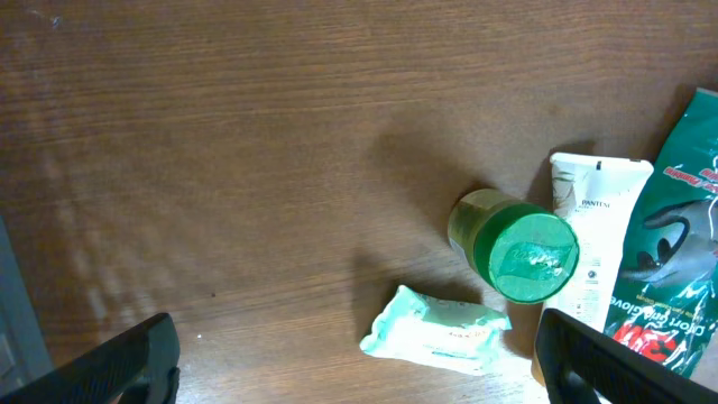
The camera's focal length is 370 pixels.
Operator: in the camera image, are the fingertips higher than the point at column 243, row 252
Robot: no
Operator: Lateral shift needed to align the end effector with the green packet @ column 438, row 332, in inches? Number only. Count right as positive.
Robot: +2.5
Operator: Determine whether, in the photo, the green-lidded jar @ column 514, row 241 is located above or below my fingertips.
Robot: above
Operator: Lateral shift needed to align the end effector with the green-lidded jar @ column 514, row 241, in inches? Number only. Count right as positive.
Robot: +4.0
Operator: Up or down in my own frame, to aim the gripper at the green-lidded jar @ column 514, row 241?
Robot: down
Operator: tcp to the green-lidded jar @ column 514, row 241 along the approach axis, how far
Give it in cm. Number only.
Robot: 13.3
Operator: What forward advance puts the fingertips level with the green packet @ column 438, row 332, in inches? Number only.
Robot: 6.0
